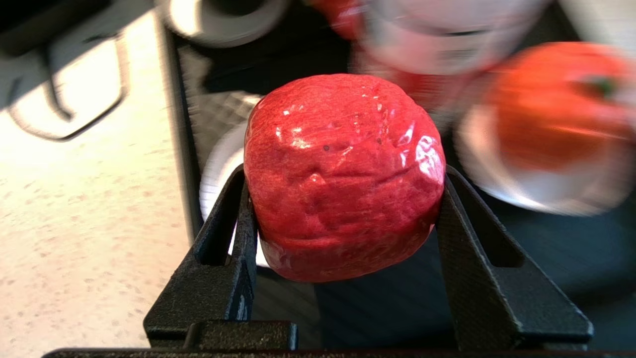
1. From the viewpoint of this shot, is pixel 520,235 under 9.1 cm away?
no
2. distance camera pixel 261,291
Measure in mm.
Pixel 261,291 sits about 215 mm away.
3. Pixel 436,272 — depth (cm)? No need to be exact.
The depth is 21 cm.
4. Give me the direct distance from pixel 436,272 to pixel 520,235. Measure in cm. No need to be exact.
That's roughly 6 cm.
